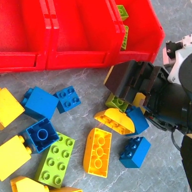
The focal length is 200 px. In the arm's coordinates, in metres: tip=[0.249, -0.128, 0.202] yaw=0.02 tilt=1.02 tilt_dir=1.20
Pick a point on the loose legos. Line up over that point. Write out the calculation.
Loose legos: pixel (43, 137)
Going straight down, the gripper lands at: (9, 158)
Offset right in the image ~ 0.036 m
Offset up in the image ~ 0.025 m
Image right, in the arm's axes = (cos(yaw), sin(yaw)) = (cos(0.02), sin(0.02)) = (1.000, 0.020)
Image up, in the arm's axes = (-sin(yaw), cos(yaw)) = (-0.020, 1.000)
Move = offset right * image right + offset up * image up = 0.036 * (1.000, 0.020) + 0.025 * (-0.020, 1.000) = (0.035, 0.026) m
Goal = tip + move = (0.249, -0.128) + (0.035, 0.026) = (0.284, -0.102) m
Distance to move = sqrt(0.035**2 + 0.026**2) = 0.044 m
Lined up before moving (within 0.02 m)? 0.044 >= 0.02, so no
